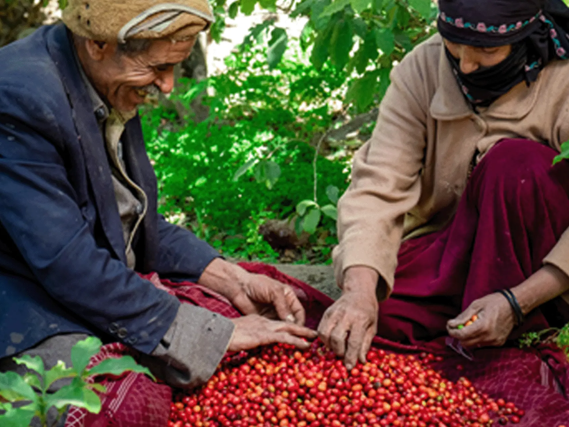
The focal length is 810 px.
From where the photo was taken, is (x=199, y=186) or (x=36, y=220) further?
(x=199, y=186)

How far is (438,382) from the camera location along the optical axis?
2832mm

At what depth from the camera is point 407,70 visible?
325 cm

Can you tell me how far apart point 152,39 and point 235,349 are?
1.09 meters

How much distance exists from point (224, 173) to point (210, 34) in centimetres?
92

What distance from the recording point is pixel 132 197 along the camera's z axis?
299 cm

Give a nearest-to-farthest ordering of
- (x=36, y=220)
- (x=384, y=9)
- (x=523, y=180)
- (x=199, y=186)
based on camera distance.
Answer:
(x=36, y=220) < (x=523, y=180) < (x=384, y=9) < (x=199, y=186)

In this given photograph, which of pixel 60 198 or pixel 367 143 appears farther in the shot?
pixel 367 143

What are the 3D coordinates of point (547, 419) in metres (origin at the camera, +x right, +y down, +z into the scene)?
(0.86, 0.68, 2.65)

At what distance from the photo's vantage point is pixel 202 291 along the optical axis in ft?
10.4

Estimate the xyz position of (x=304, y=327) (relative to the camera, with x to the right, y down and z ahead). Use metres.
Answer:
(0.07, 0.42, 2.98)

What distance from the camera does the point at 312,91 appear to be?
198 inches

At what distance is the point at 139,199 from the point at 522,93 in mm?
1486

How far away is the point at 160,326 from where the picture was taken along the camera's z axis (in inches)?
106

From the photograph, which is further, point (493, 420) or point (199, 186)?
point (199, 186)

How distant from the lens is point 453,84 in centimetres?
310

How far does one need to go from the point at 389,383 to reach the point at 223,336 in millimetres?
586

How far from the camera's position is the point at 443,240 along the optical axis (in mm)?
3212

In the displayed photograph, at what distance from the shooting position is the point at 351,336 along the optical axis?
2.82 m

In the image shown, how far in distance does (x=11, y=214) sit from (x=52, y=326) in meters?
0.38

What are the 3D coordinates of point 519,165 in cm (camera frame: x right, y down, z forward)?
(84, -17, 290)

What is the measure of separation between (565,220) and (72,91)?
1.80 meters

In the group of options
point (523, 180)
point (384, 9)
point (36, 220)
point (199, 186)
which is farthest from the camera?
point (199, 186)
